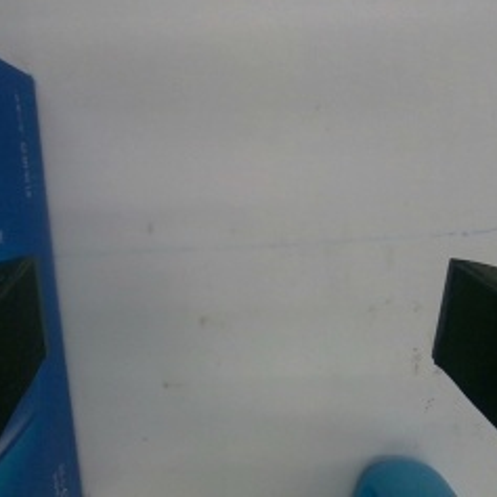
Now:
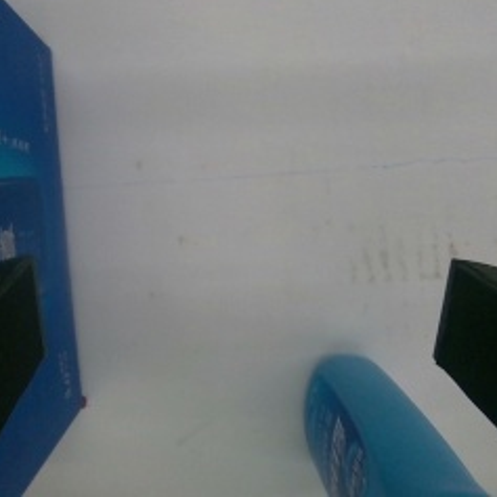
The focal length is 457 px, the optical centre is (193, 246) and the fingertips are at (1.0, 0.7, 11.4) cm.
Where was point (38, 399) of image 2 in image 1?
out of view
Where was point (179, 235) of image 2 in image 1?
[200, 315]
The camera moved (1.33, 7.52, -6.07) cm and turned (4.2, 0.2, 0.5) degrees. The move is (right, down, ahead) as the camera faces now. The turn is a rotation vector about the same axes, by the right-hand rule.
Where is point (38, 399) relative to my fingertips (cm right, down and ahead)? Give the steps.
Match in image 1: out of view, so can't triangulate
Depth: about 22.8 cm
Right of the camera = (x - centre x) * depth / focal length = (38 - 193) * 22.8 / 457 = -7.7 cm
Down from the camera = (y - centre y) * depth / focal length = (399 - 246) * 22.8 / 457 = 7.6 cm
From the fingertips = (right, down, depth) - fingertips = (-7.7, 7.6, 22.8) - (1.0, 0.7, 11.4) = (-8.7, 6.9, 11.4) cm
If I closed now, would that point be between the fingertips? no
